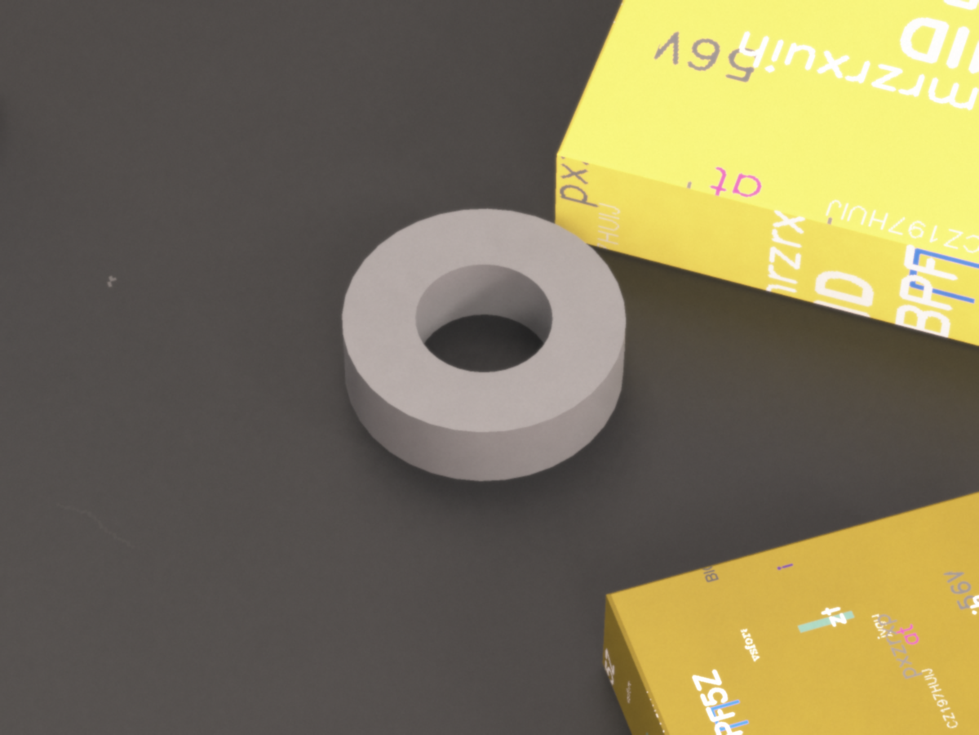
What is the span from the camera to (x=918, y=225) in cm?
83.0

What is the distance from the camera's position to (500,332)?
2.789 feet

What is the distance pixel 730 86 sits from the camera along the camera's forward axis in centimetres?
85.6

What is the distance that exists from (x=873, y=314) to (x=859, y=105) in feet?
0.164

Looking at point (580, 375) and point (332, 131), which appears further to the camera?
point (332, 131)

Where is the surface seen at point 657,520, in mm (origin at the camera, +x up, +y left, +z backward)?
(-35, -38, -817)

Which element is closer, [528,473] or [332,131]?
[528,473]

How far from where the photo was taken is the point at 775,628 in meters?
0.765

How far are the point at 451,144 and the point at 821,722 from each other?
0.670 ft

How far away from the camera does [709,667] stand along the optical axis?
759 mm

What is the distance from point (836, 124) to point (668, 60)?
4.4 centimetres

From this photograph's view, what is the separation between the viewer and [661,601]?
76.9 centimetres

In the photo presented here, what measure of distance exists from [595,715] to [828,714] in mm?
59

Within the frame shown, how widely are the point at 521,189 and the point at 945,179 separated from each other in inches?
4.20

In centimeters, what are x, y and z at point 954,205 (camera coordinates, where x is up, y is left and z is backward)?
(3.8, -10.9, -83.3)

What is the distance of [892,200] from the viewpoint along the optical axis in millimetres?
834

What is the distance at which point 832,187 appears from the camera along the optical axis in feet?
2.745

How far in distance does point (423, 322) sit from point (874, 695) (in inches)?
6.02

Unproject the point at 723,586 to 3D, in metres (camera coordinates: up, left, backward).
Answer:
(-0.047, -0.051, -0.771)

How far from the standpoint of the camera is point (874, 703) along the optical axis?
2.471 feet
